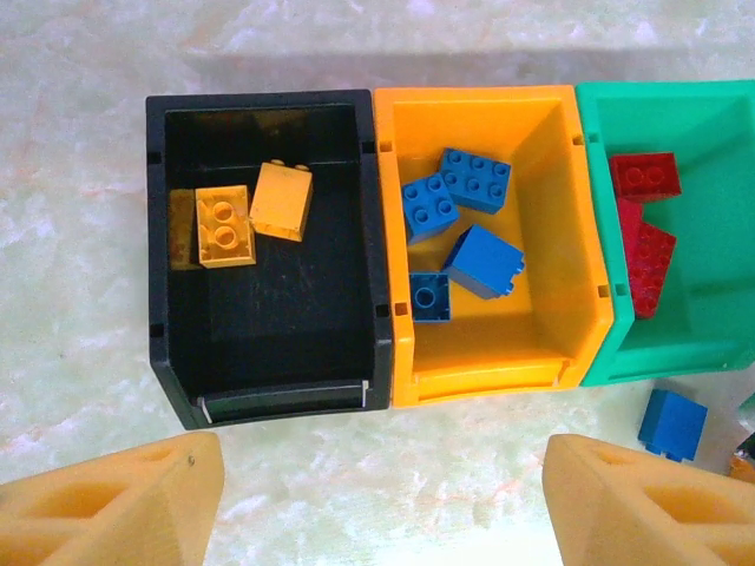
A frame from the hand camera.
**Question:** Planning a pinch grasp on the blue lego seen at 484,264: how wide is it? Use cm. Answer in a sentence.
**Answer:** Side to side, the width of the blue lego seen at 484,264 is about 4.3 cm.

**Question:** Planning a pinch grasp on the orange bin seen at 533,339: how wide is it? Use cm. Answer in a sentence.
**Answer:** Side to side, the width of the orange bin seen at 533,339 is about 11.9 cm.

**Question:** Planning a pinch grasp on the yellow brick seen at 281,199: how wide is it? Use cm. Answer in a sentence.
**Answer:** Side to side, the width of the yellow brick seen at 281,199 is about 3.3 cm.

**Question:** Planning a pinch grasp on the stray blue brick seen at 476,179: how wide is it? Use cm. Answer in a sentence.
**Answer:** Side to side, the width of the stray blue brick seen at 476,179 is about 4.6 cm.

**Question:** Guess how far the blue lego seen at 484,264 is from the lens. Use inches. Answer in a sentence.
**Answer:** The blue lego seen at 484,264 sits 11.6 in from the camera.

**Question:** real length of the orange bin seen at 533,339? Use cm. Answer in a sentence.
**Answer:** Judging from the image, the orange bin seen at 533,339 is about 18.0 cm long.

